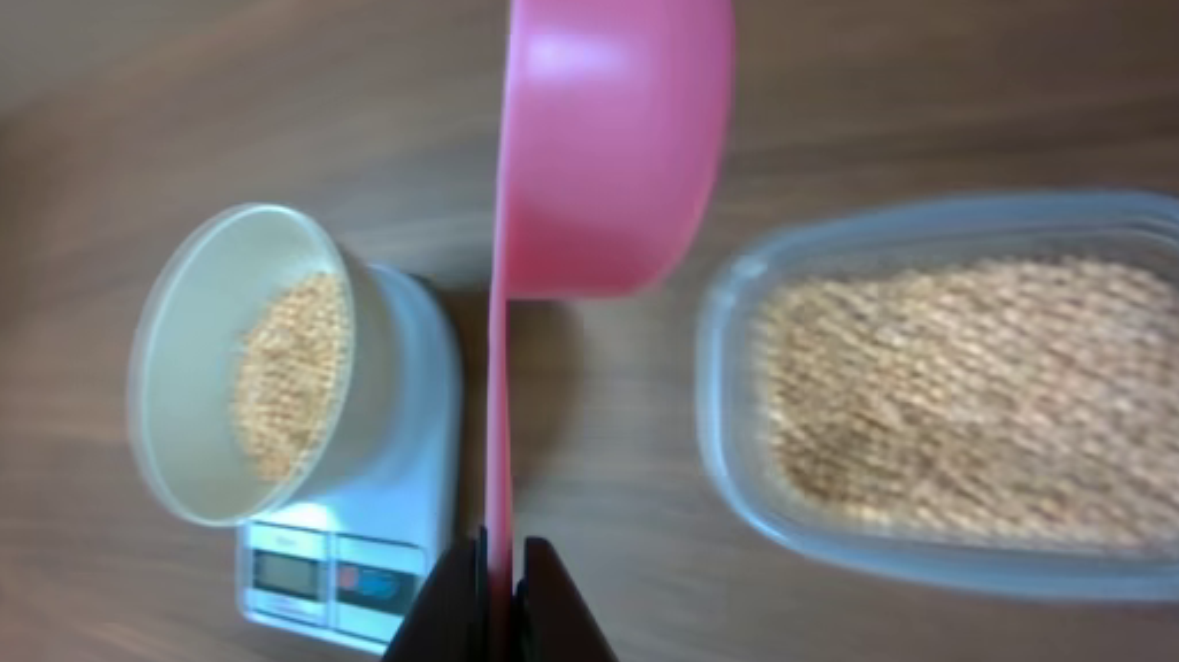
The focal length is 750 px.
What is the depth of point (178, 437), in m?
0.426
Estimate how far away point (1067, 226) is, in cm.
22.9
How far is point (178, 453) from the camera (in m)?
0.419
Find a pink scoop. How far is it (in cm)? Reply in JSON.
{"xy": [619, 70], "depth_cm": 10.7}
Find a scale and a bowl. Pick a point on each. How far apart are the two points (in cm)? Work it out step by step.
Scale: at (338, 552), depth ≈ 42.5 cm
Bowl: at (1145, 231), depth ≈ 21.9 cm
Difference in the image plane ≈ 32.9 cm
Depth difference = 42.5 − 21.9 = 20.6 cm
Total distance = √(difference in the image plane² + depth difference²) = √(32.9² + 20.6²) = 38.8 cm
